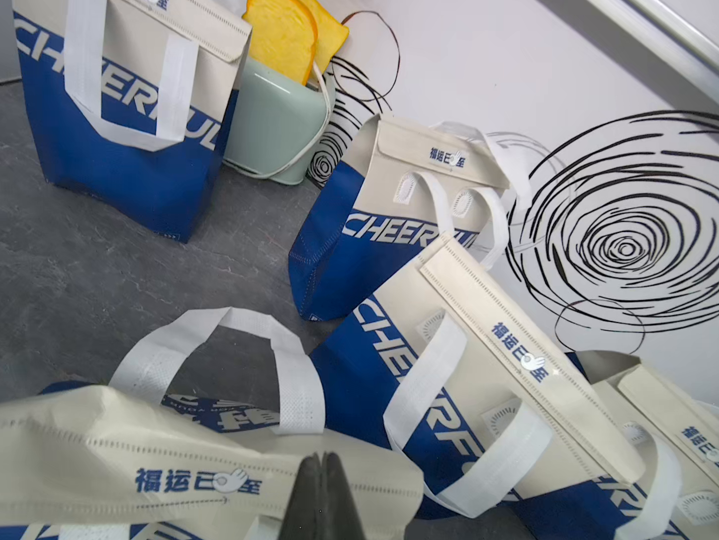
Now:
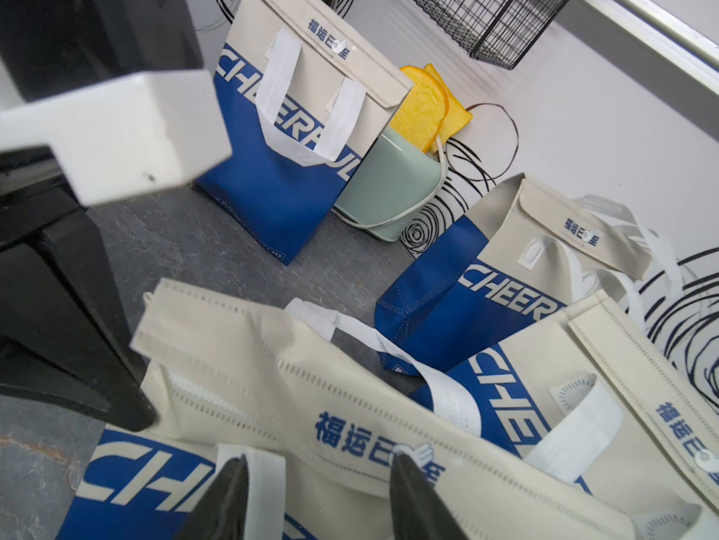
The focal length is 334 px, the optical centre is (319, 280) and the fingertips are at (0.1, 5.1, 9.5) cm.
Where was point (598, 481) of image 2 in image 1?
[457, 392]
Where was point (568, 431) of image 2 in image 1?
[421, 368]
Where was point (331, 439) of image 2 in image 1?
[152, 487]
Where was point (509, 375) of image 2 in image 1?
[384, 320]
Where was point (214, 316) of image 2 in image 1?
out of view
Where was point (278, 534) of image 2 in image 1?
out of view
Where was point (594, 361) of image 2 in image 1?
[443, 298]
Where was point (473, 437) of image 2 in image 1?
[276, 454]
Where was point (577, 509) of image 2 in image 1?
[371, 483]
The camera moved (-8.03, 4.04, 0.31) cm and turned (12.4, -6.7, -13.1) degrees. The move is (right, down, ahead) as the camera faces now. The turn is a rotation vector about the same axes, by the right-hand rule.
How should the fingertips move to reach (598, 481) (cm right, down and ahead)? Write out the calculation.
In image 1: (457, 392)
Lens distortion: small
With the camera's turn undone = (457, 392) rotated by (-12.4, 6.7, 13.1) degrees = (481, 530)
Shift in x = 481 - 598 = -117 px
Pixels from centre = 481 - 319 = 162 px
Depth = (focal length * move right - pixels from centre * move ahead) / shift = (334 * (-8.03) - 162 * 0.31) / (-117) = (-2682.02 - 50.22) / (-117) = -2732.24 / (-117) = 23.4 cm
Right of the camera: about 19.7 cm
Down from the camera: about 13.2 cm
From the fingertips = (right, down, depth) - fingertips = (19.7, 13.2, 23.4) - (0.1, 5.1, 9.5) = (19.6, 8.1, 13.9) cm
Is that point where the fingertips would close? no
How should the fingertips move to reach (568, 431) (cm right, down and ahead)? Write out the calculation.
In image 1: (421, 368)
Lens distortion: small
With the camera's turn undone = (421, 368) rotated by (-12.4, 6.7, 13.1) degrees = (442, 486)
Shift in x = 442 - 568 = -126 px
Pixels from centre = 442 - 319 = 123 px
Depth = (focal length * move right - pixels from centre * move ahead) / shift = (334 * (-8.03) - 123 * 0.31) / (-126) = (-2682.02 - 38.13) / (-126) = -2720.15 / (-126) = 21.6 cm
Right of the camera: about 16.1 cm
Down from the camera: about 9.2 cm
From the fingertips = (right, down, depth) - fingertips = (16.1, 9.2, 21.6) - (0.1, 5.1, 9.5) = (16.0, 4.1, 12.1) cm
Is that point where the fingertips would close? no
